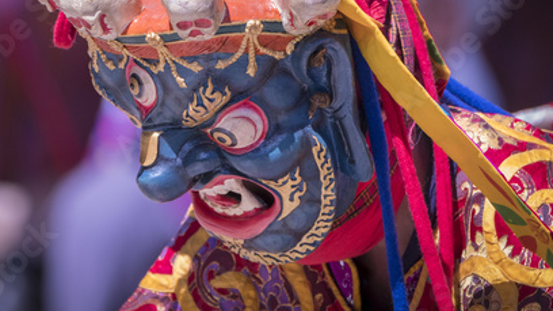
- the wrathful deity mask at (225, 71) camera depth: 4.5 feet
